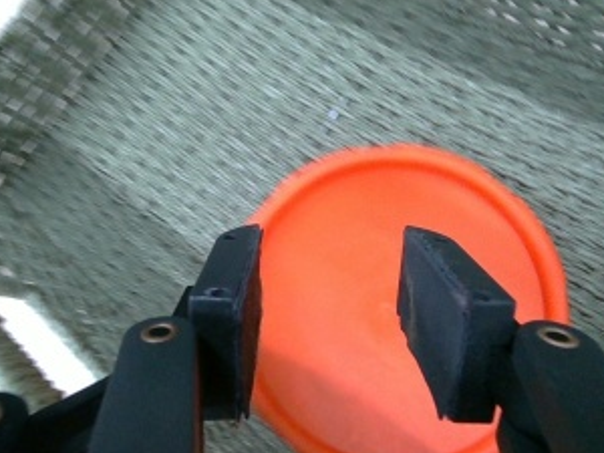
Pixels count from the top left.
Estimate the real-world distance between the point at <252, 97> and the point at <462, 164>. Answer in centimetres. 13.3cm
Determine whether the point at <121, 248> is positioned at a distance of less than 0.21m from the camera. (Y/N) N
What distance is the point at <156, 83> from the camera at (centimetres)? 30.2cm
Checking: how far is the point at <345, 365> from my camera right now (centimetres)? 20.2cm
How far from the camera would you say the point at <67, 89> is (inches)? 12.3in
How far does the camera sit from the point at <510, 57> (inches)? 9.3in
